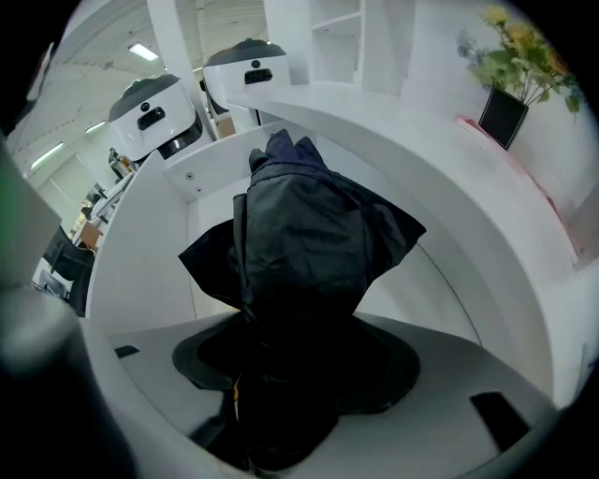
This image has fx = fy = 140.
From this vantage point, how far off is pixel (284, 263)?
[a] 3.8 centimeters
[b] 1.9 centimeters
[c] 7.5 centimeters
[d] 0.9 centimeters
c
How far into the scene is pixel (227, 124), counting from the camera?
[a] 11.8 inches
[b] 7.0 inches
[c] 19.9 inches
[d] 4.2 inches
c
